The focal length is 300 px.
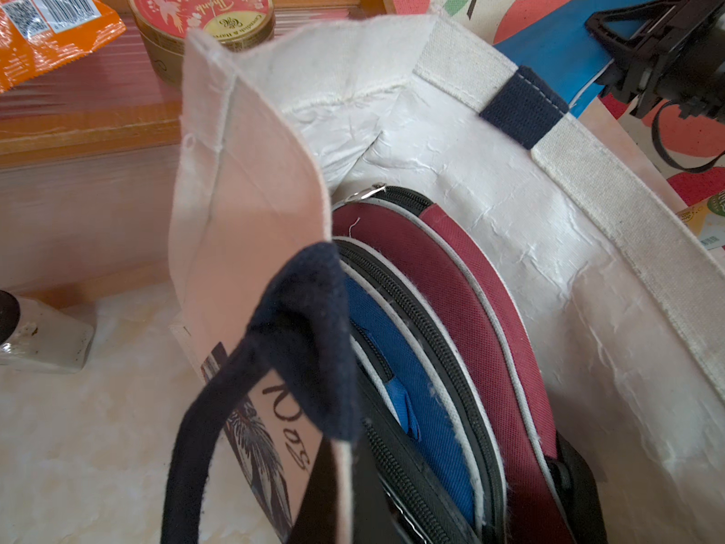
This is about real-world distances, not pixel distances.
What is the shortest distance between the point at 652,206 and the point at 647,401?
3.42 inches

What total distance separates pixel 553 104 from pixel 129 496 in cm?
39.4

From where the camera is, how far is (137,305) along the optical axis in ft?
0.951

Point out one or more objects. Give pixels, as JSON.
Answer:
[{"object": "navy strap", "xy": [308, 329]}]

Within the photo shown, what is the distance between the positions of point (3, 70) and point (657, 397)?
0.397 m

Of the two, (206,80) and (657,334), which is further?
(657,334)

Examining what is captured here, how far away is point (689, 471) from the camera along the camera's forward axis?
0.147 meters

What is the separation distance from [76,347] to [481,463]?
323 millimetres

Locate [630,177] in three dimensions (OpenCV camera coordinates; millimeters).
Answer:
(130, -44, 160)

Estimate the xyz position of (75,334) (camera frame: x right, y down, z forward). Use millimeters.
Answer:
(-249, 51, 243)

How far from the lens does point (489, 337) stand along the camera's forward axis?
0.447 ft

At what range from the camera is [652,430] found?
6.14 inches

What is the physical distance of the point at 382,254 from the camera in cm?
14.7

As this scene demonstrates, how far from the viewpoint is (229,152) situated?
8.4 centimetres

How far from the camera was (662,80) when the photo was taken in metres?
0.284

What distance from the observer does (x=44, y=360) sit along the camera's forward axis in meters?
0.213

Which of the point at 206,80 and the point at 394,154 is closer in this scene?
the point at 206,80

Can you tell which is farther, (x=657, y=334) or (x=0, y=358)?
(x=0, y=358)
